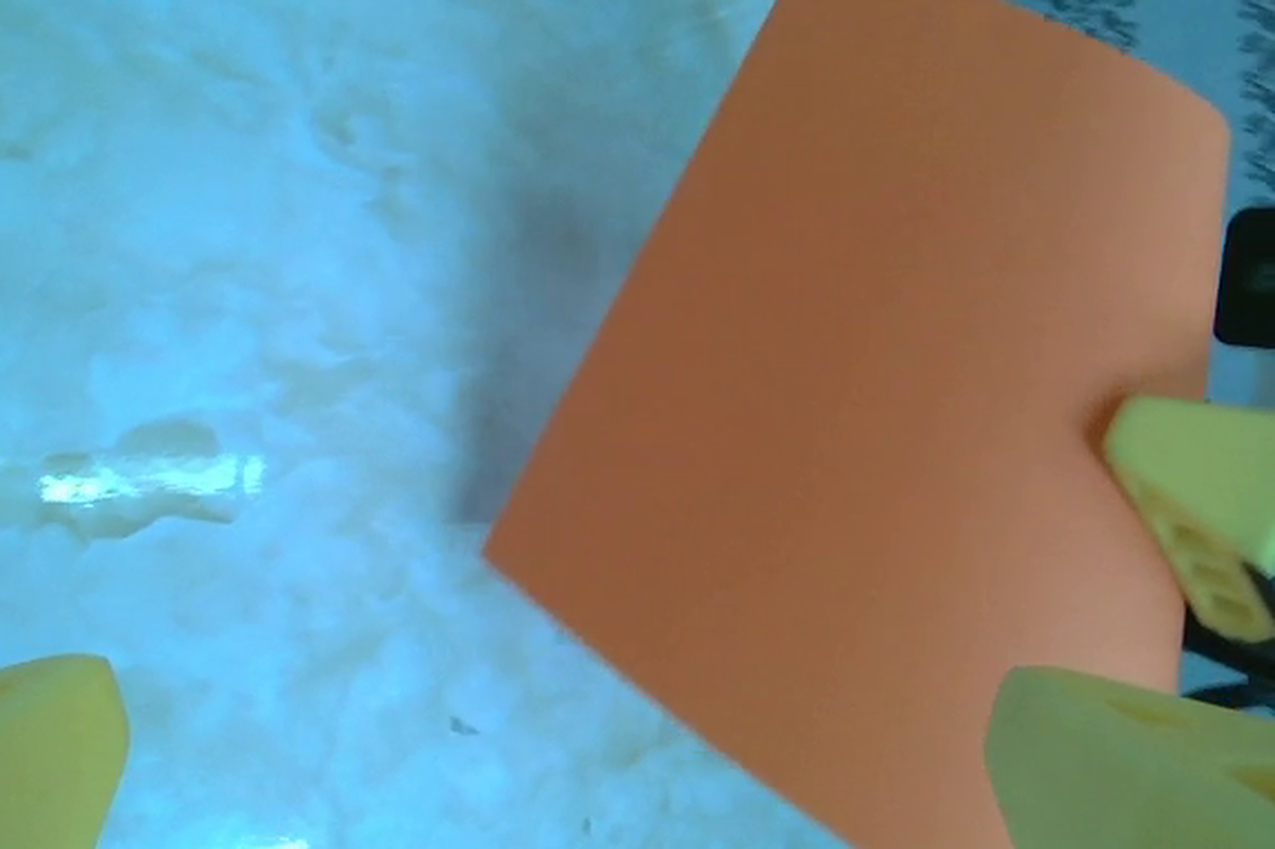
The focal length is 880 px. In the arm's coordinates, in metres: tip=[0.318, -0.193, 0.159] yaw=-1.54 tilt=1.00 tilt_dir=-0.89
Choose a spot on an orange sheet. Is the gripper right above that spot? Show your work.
Orange sheet: at (818, 501)
Spot straight below the gripper: (27, 574)
Error right in the picture ≈ 0.122 m
Error up in the picture ≈ 0.016 m
Picture right, in the arm's axes = (cos(yaw), sin(yaw)) = (cos(-1.54), sin(-1.54)) = (0.031, -1.000)
Picture up, in the arm's axes = (-sin(yaw), cos(yaw)) = (1.000, 0.031)
Move = error right × picture right + error up × picture up = 0.122 × (0.031, -1.000) + 0.016 × (1.000, 0.031) = (0.020, -0.122) m
Goal = tip + move = (0.318, -0.193) + (0.020, -0.122) = (0.338, -0.315) m
Distance to move = √(0.020² + (-0.122)²) = 0.124 m
Lined up (within 0.02 m)? 0.124 ≥ 0.02, so no
